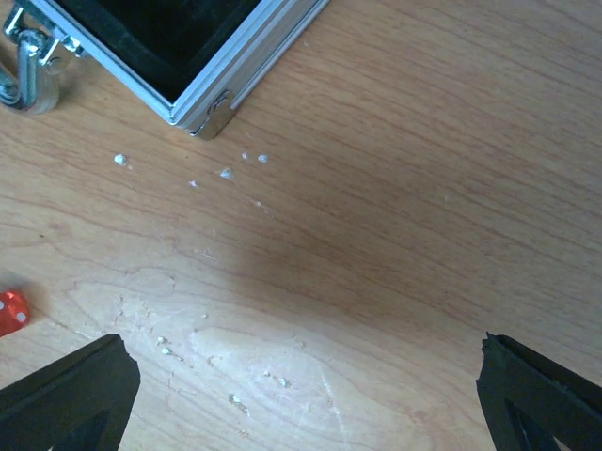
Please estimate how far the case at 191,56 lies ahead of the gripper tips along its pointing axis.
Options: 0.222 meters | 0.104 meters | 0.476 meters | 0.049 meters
0.049 meters
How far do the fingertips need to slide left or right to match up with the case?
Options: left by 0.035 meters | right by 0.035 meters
left by 0.035 meters
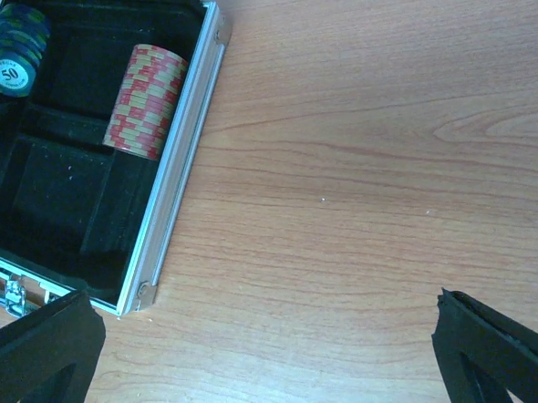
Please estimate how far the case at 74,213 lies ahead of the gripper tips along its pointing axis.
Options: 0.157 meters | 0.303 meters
0.157 meters
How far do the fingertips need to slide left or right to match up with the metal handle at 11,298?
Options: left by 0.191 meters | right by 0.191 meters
left by 0.191 meters
